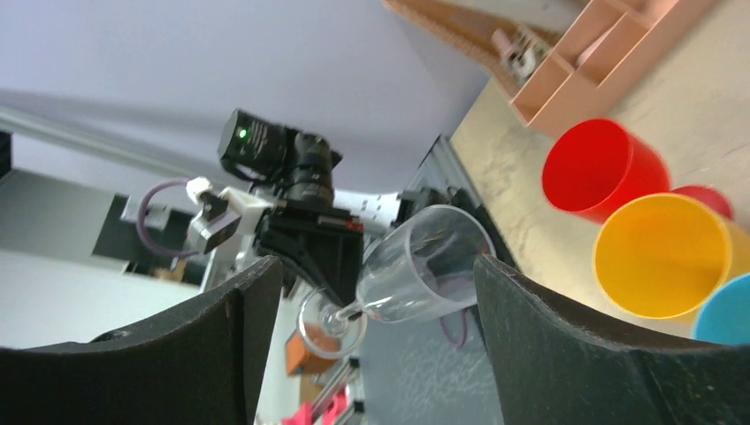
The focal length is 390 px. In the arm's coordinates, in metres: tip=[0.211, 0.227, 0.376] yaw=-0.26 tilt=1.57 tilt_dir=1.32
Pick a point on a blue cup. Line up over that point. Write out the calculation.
Blue cup: at (723, 322)
Where the gripper would land: right of the picture
Offset right in the picture ≈ 0.023 m (measured parallel to the ground, though from here the point appears left of the landing spot)
Offset up in the picture ≈ 0.006 m
Picture right, in the arm's axes = (cos(yaw), sin(yaw)) = (cos(-0.26), sin(-0.26)) = (0.966, -0.257)
Picture up, in the arm's axes = (-sin(yaw), cos(yaw)) = (0.257, 0.966)
Move = offset right × picture right + offset up × picture up = 0.023 × (0.966, -0.257) + 0.006 × (0.257, 0.966) = (0.024, 0.000) m
Target = tip + move = (0.211, 0.227) + (0.024, 0.000) = (0.235, 0.227) m
Length of the move = √(0.024² + 0.000²) = 0.024 m
Lined up already (within 0.02 m)? 0.024 ≥ 0.02, so no
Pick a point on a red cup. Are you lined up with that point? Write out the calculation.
Red cup: at (602, 170)
Where the gripper would land: right of the picture
Offset right in the picture ≈ -0.012 m
Offset up in the picture ≈ 0.177 m
Picture right, in the arm's axes = (cos(yaw), sin(yaw)) = (cos(-0.26), sin(-0.26)) = (0.966, -0.257)
Picture up, in the arm's axes = (-sin(yaw), cos(yaw)) = (0.257, 0.966)
Move = offset right × picture right + offset up × picture up = -0.012 × (0.966, -0.257) + 0.177 × (0.257, 0.966) = (0.034, 0.174) m
Target = tip + move = (0.211, 0.227) + (0.034, 0.174) = (0.245, 0.401) m
Length of the move = √(0.034² + 0.174²) = 0.177 m
Lined up (within 0.02 m)? 0.177 ≥ 0.02, so no
